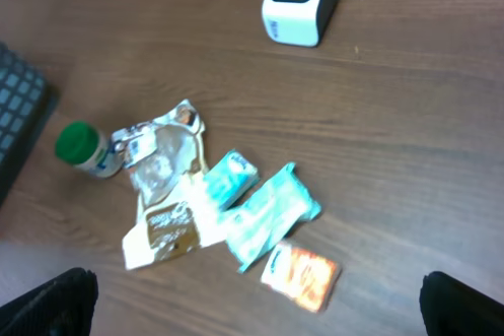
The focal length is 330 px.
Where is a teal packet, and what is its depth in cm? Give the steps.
Pixel: (258, 223)
Edge pixels: (228, 245), (305, 187)
Apparent size = sqrt((305 - 228)^2 + (245 - 187)^2) = 96 px
Actual size ≈ 12.0 cm
Distance = focal length * actual size / apparent size = 330 * 12.0 / 96 = 41.2 cm
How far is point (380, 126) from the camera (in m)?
0.414
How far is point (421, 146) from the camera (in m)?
0.386
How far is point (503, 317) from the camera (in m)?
0.066
